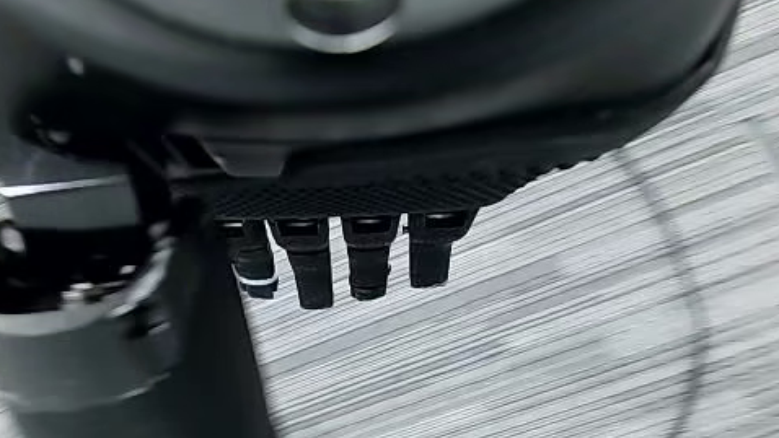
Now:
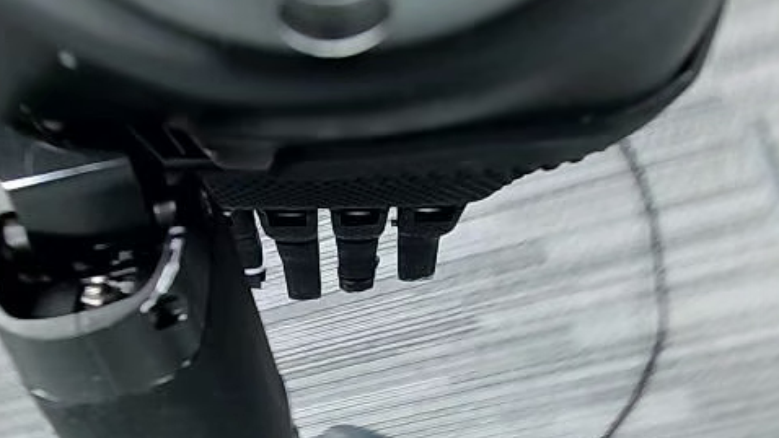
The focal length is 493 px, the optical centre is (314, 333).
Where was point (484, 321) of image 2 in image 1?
[512, 343]
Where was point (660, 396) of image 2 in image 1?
[715, 400]
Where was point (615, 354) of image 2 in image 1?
[656, 361]
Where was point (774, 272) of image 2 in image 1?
out of view
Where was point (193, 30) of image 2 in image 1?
on the gripper
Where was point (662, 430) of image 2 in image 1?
[722, 436]
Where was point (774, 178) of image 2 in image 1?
out of view
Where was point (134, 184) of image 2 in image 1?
on the gripper
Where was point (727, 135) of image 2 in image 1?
[730, 133]
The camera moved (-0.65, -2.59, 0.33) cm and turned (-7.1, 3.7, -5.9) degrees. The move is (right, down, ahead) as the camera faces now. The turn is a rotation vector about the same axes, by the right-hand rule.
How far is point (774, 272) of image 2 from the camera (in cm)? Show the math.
In image 1: out of view, so can't triangulate
Depth by eye: about 54.7 cm
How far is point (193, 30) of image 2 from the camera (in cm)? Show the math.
In image 1: it moves with the camera, so can't triangulate
Depth by eye: about 4.7 cm
